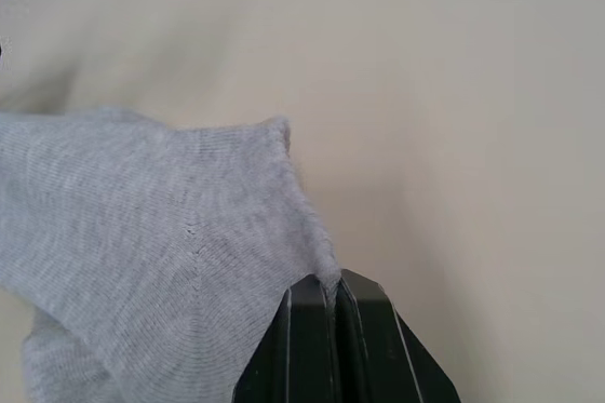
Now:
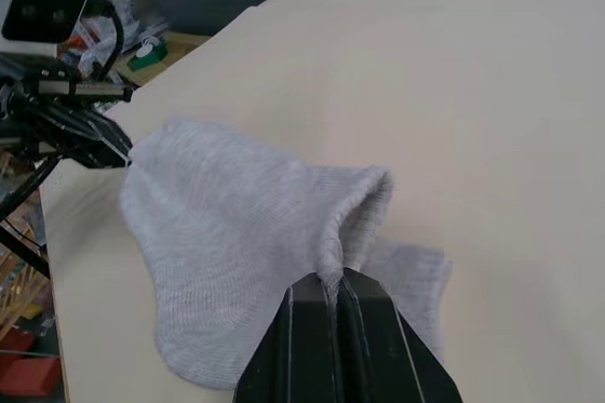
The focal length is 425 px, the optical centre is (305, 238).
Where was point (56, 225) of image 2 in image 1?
out of view
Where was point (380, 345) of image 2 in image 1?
on the gripper
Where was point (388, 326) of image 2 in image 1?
on the gripper
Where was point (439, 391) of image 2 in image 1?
on the gripper
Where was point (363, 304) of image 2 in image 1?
on the gripper
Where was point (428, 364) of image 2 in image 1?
on the gripper
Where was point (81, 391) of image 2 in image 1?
out of view
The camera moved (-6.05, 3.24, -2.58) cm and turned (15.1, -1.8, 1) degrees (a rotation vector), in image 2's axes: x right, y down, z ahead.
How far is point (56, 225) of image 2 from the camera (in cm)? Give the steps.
Same point in image 1: out of view, so can't triangulate
Estimated depth ≈ 41.4 cm
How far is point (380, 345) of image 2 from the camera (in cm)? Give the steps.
Same point in image 1: it moves with the camera, so can't triangulate
Estimated depth ≈ 6.8 cm
